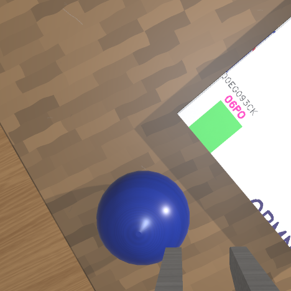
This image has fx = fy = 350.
Which is farther from the spot the photo was taken from, the ball located at 142,217 or the surface at 29,137?
Answer: The surface at 29,137
What's the distance from my viewpoint to the surface at 221,108?
Answer: 253 millimeters
Tell me the distance between the surface at 238,81 and the ball located at 142,217.
Answer: 119 millimeters
depth from camera for the surface at 250,175
Answer: 257 millimeters
Depth of the surface at 222,220 from the viewer?
Answer: 282 millimeters
Is the separation between the surface at 8,31 and the camera under 600 millimeters? True or false?
Answer: True
At what distance from the camera does the surface at 199,19 appear?
Answer: 264 millimeters
How far does the camera sit from the surface at 238,81?
Answer: 249 millimeters
